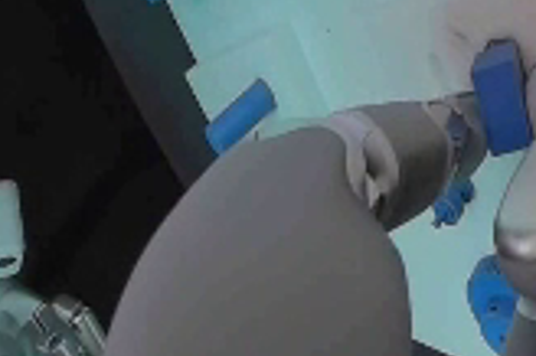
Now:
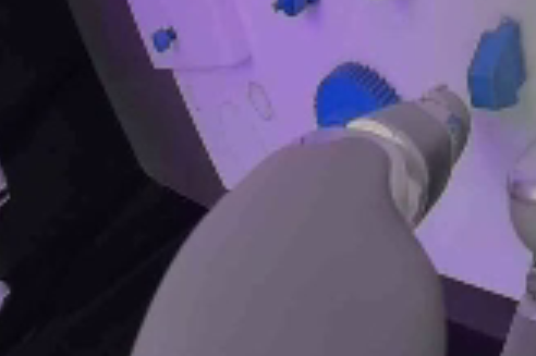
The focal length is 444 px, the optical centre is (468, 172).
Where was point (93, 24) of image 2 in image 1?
[168, 136]
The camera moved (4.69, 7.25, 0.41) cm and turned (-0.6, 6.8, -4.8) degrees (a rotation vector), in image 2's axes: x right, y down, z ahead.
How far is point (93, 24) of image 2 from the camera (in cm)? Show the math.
Match in image 1: (168, 136)
Lens distortion: too large to triangulate
Estimated depth: about 41.3 cm
